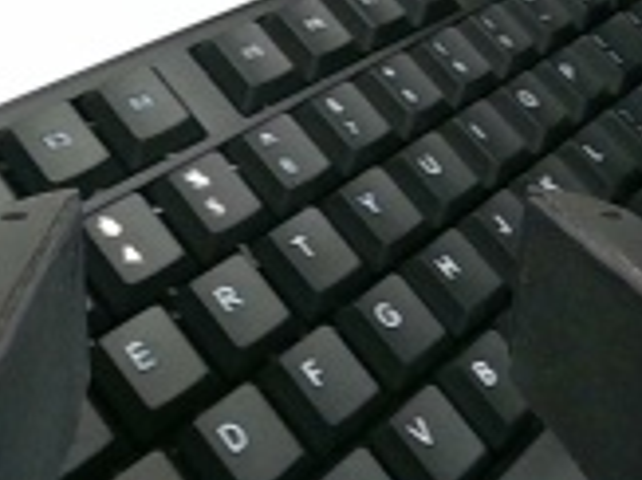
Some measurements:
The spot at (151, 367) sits 13.3 centimetres from the camera.
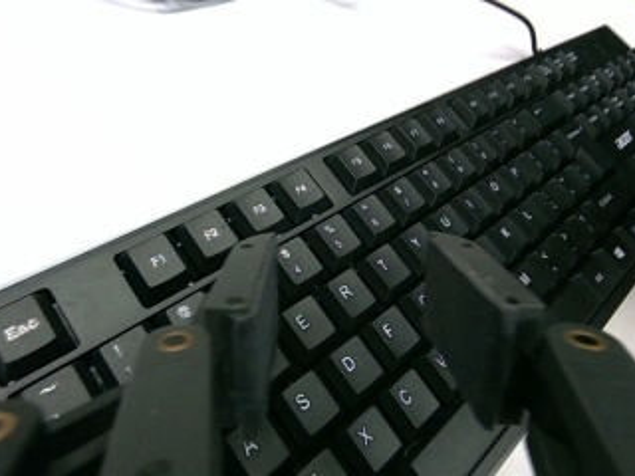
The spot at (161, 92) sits 18.8 centimetres from the camera.
